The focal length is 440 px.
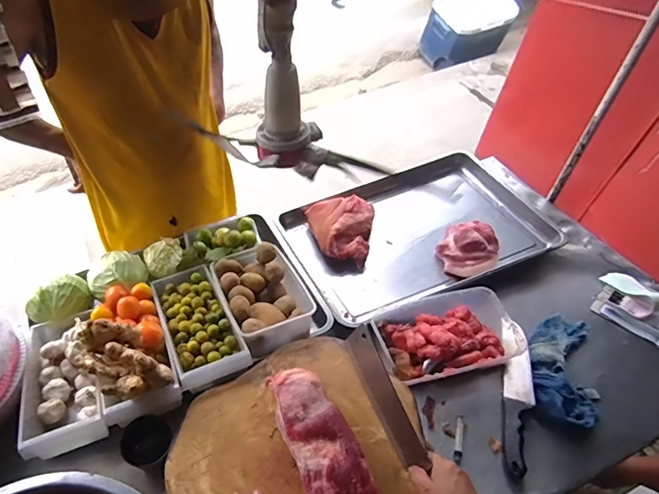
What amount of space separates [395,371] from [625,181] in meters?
1.278

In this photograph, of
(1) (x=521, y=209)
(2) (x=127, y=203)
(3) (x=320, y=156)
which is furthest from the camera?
(1) (x=521, y=209)

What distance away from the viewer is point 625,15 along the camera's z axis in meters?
1.614

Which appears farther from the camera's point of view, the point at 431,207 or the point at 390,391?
the point at 431,207

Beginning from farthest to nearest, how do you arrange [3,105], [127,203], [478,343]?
[127,203], [478,343], [3,105]

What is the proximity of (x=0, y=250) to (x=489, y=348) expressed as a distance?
2.292 metres

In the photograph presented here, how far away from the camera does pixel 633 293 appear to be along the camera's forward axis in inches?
41.24

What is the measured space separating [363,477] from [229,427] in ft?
0.730

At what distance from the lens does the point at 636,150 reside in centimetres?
162.9

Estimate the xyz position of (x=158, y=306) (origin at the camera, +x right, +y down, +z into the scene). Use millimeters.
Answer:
(-346, 121, 841)

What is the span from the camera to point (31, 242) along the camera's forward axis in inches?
81.71

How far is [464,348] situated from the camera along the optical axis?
2.761ft

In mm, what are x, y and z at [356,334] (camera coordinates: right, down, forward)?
(41, 145, 723)

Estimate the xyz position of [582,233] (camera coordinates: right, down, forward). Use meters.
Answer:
(0.598, -0.025, 1.161)

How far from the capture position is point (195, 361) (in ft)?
2.479

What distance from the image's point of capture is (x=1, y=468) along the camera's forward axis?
0.731 meters

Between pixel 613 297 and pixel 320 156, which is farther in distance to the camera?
pixel 613 297

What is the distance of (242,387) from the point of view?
0.723m

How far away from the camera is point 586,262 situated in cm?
111.5

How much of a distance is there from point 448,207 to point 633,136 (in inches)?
30.82

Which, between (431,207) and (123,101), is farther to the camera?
(431,207)

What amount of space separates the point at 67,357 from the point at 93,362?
0.405 feet

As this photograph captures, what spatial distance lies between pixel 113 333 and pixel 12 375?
0.200m
